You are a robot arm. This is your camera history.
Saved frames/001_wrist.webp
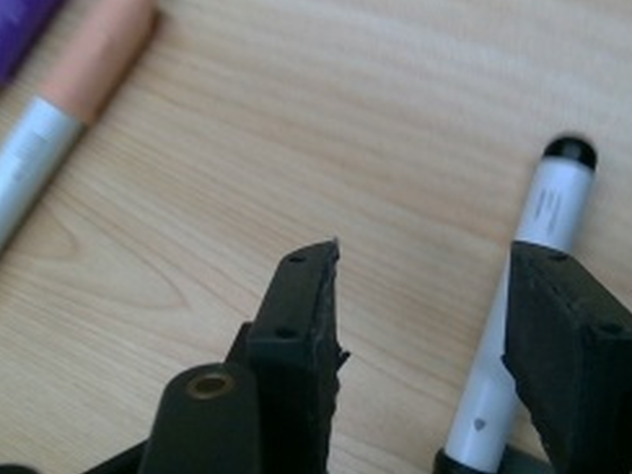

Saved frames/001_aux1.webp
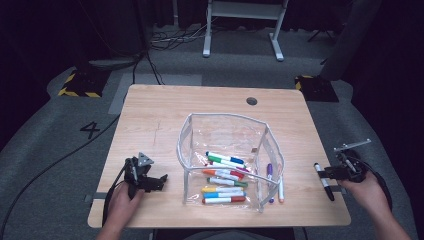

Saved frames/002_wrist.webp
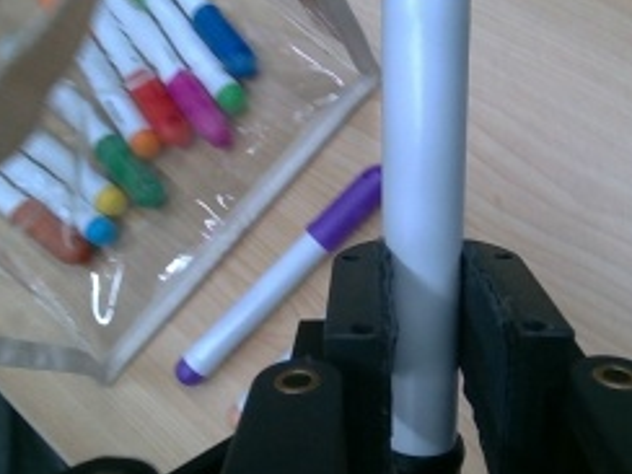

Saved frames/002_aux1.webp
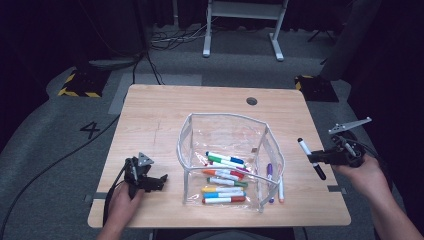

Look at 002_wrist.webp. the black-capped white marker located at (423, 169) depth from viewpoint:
0.096 meters.
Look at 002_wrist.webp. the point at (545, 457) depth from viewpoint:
0.073 meters.
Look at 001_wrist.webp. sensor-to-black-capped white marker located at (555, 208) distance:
0.144 meters.
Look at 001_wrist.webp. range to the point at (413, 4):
0.170 meters.
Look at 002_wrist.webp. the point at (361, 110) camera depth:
0.283 meters.
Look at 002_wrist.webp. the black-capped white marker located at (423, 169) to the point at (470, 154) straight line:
0.177 meters.
